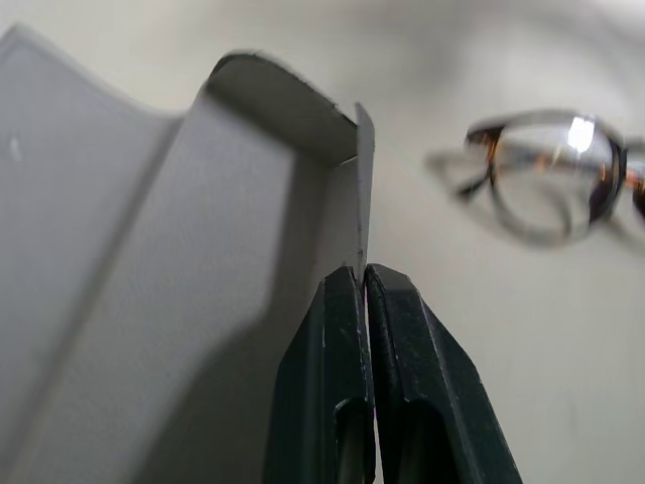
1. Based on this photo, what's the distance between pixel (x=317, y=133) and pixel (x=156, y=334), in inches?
3.5
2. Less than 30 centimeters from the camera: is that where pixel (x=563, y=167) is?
Yes
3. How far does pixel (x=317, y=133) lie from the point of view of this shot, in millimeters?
144
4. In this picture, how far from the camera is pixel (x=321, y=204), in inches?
5.3
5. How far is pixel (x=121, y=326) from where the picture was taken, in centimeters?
9.4
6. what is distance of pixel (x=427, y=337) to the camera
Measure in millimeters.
67
